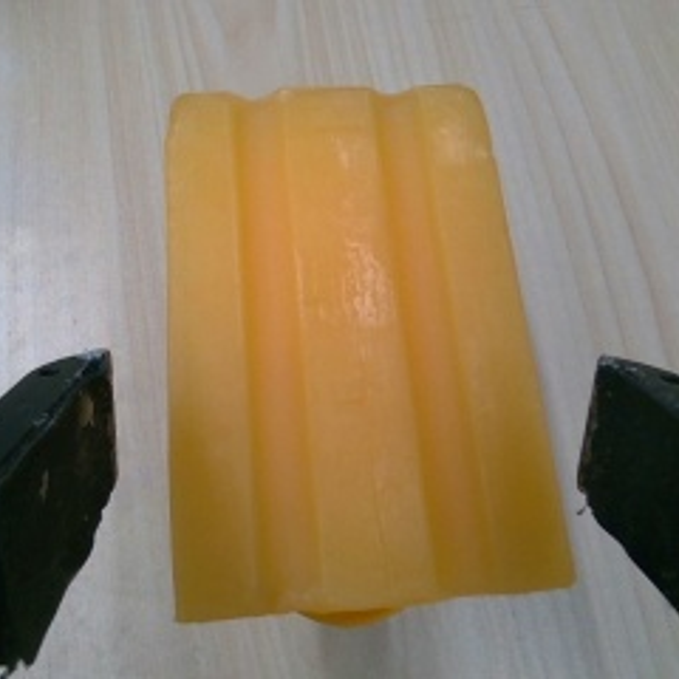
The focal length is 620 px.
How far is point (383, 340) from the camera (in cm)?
11.8
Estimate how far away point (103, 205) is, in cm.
22.2
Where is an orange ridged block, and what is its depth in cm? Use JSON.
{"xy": [366, 490], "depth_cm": 11.0}
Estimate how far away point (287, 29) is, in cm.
24.5
